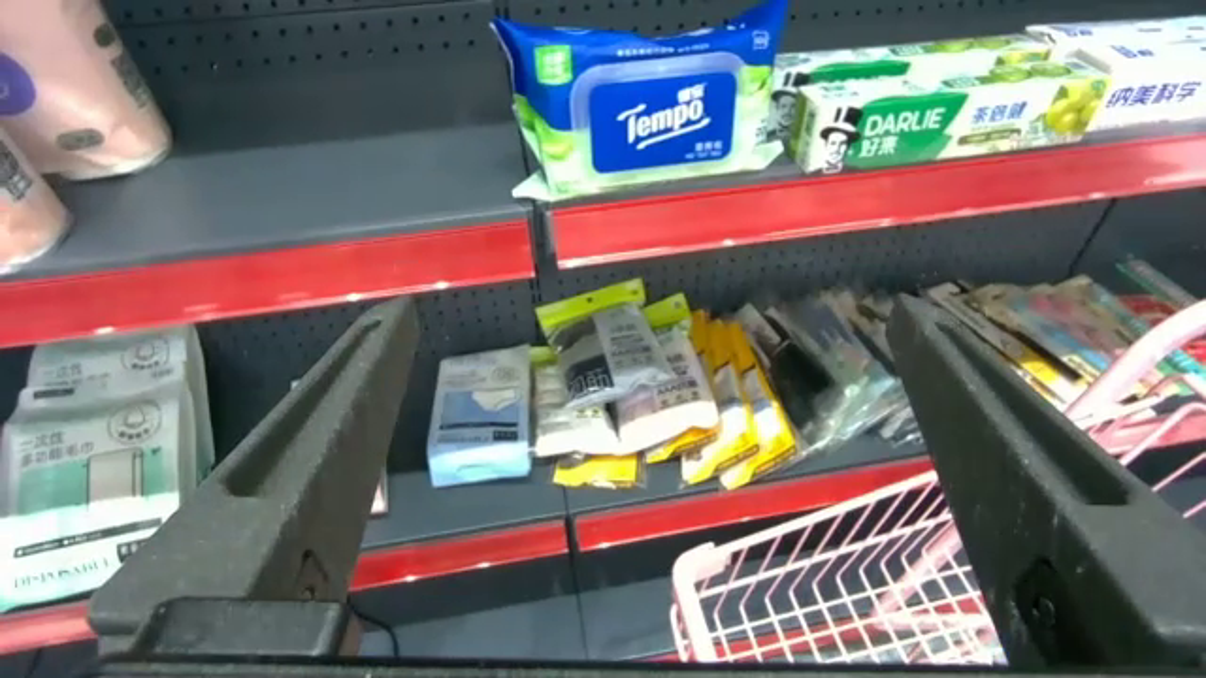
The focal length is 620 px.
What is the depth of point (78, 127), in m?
0.439
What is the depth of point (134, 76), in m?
0.467
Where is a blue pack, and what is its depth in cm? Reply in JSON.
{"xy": [637, 106], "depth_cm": 38.7}
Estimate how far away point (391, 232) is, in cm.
40.7
